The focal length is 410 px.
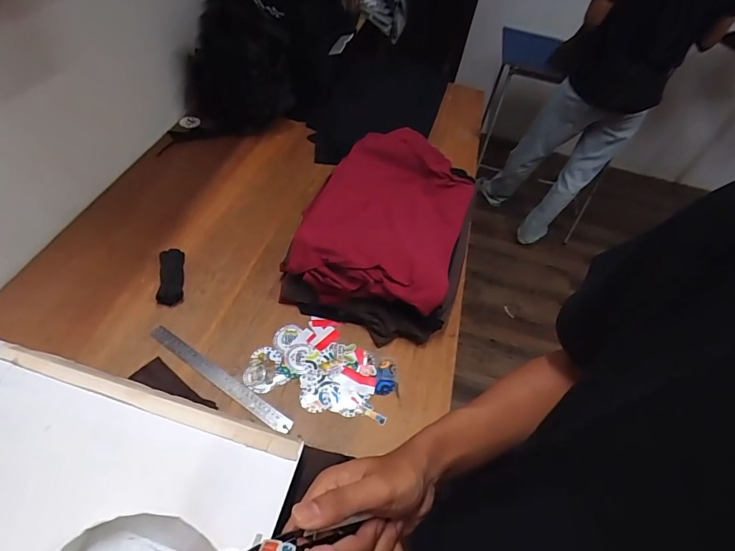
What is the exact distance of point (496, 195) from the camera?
2.383 m

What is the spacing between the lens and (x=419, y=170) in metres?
1.082

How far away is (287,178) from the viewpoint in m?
1.120

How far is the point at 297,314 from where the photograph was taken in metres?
0.855

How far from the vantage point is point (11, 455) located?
48.3 centimetres

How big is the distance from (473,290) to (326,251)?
1.302 metres

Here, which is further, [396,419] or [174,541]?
[396,419]

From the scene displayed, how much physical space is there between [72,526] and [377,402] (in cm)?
46.5

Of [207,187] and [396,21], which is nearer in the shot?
[207,187]

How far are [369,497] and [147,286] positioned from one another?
2.385 ft

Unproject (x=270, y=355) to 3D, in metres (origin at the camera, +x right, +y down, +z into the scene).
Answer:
(-0.184, 0.153, 0.787)

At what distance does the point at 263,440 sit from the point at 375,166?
733 mm

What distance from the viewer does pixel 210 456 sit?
511mm

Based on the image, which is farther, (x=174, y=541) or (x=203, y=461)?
(x=203, y=461)

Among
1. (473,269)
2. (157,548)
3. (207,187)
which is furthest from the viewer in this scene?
(473,269)

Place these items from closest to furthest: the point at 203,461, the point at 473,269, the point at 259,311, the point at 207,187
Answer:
the point at 203,461 < the point at 259,311 < the point at 207,187 < the point at 473,269

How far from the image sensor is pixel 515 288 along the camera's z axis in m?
2.046

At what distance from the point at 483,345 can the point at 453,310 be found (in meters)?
0.965

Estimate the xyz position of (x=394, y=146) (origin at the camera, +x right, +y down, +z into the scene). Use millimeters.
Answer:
(71, -337, 1078)

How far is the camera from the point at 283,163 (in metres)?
1.122

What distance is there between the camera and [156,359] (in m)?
0.745

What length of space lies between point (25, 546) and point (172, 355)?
0.354 meters

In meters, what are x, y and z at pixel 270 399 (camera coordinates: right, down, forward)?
(-0.175, 0.224, 0.746)
